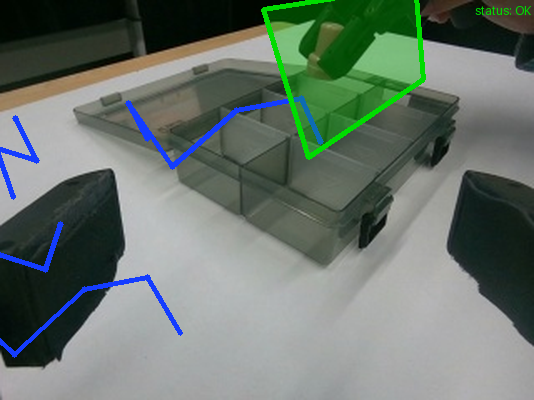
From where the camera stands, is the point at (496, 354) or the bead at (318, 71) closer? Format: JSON {"answer": "point at (496, 354)"}
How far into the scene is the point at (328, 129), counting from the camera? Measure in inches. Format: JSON {"answer_in": 10.6}
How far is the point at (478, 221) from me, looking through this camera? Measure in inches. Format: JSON {"answer_in": 3.3}
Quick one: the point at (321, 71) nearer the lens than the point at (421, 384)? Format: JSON {"answer": false}
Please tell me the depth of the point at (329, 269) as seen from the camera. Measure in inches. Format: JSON {"answer_in": 8.1}
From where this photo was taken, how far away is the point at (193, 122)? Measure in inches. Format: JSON {"answer_in": 9.8}
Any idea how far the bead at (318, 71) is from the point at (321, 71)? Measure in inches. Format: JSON {"answer_in": 0.1}
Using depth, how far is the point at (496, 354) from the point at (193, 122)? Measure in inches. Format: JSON {"answer_in": 8.5}
